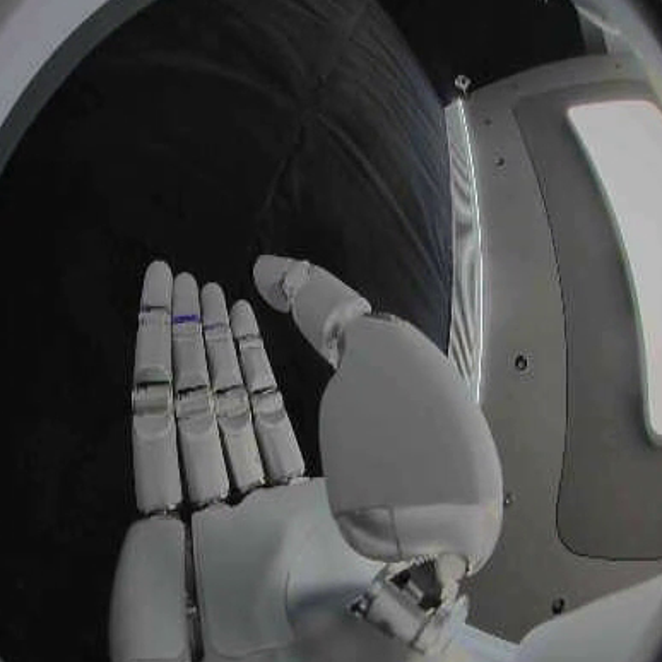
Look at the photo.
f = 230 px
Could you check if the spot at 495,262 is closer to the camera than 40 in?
no
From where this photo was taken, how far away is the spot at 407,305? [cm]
124.5 cm
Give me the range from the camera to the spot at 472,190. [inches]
70.7 in
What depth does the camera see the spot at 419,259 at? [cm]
137.1 cm
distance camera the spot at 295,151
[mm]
747 mm
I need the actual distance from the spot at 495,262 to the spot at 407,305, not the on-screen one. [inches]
38.2 in
